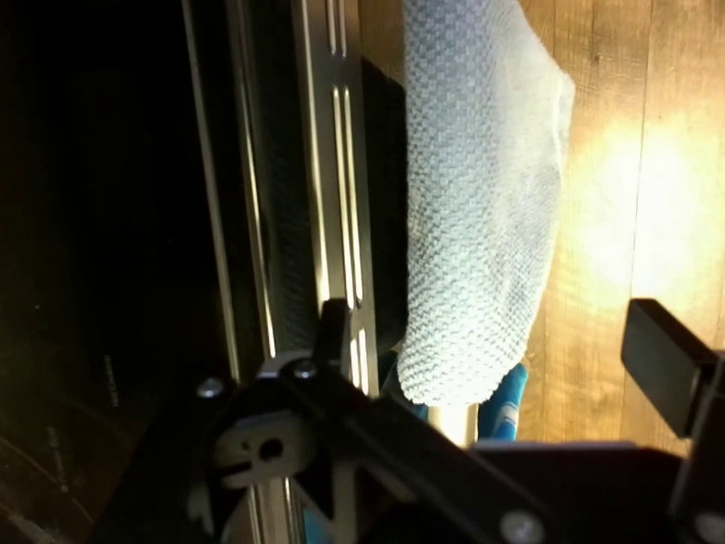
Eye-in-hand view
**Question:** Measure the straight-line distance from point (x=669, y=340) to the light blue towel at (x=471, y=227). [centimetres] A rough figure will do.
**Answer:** 11 cm

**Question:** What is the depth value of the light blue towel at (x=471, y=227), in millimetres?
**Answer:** 235 mm

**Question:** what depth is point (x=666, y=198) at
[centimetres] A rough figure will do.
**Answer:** 100 cm

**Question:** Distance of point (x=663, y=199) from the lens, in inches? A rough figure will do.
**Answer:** 39 in

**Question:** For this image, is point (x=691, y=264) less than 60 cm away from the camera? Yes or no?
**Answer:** No

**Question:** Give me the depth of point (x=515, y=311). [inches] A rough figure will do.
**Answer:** 11 in

